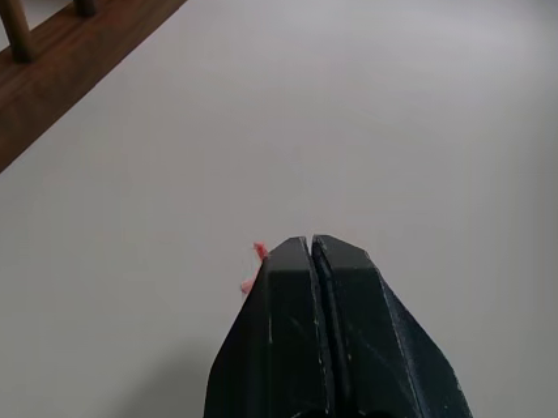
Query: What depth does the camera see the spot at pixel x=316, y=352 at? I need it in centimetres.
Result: 6.5 cm
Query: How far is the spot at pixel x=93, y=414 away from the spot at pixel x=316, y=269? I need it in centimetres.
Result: 6.5 cm
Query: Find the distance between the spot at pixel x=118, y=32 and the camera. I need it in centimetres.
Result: 20.9 cm
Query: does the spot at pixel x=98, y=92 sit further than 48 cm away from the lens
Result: no
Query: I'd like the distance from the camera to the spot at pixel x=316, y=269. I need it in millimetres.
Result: 83 mm
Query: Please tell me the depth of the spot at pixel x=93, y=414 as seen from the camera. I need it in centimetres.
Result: 11.2 cm
